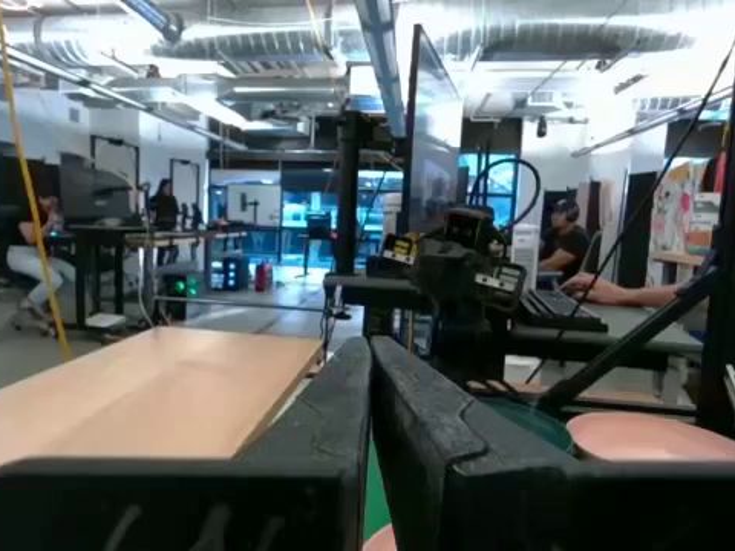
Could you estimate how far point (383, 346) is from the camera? 9.8 centimeters or so.
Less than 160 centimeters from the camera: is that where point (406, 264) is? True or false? true
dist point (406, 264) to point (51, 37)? approx 440.9 centimeters
